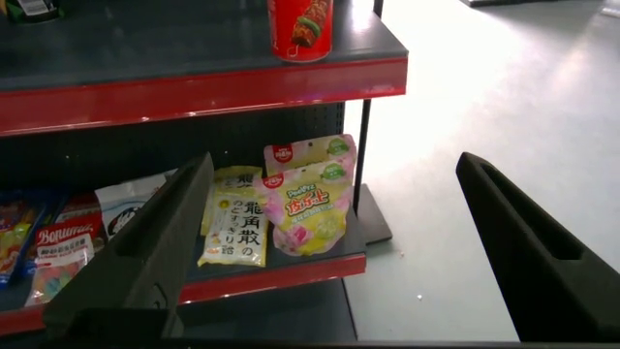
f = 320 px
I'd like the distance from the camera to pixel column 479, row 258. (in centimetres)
129.8 centimetres
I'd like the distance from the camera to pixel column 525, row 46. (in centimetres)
262.0 centimetres
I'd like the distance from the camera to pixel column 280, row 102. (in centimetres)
33.4 centimetres
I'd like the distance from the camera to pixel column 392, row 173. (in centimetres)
164.0 centimetres
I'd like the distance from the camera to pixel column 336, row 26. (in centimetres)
39.0 centimetres
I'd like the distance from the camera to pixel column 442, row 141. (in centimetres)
181.0 centimetres
